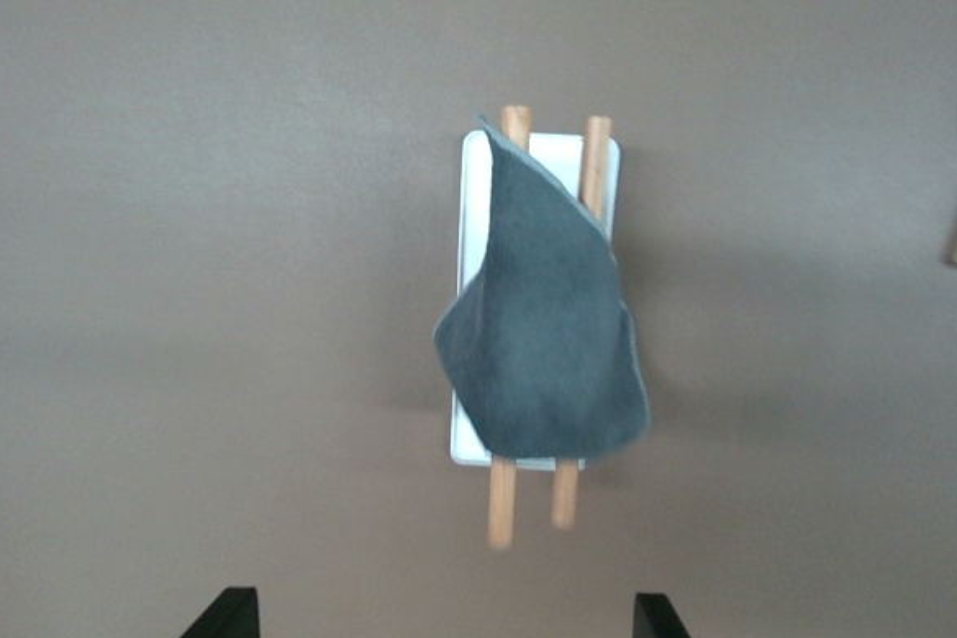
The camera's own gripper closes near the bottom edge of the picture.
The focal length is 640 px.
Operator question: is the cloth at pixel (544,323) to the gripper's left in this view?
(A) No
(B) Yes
(A) No

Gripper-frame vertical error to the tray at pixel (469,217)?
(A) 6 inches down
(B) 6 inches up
(B) 6 inches up

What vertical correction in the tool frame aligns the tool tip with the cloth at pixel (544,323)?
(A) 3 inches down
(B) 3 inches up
(B) 3 inches up

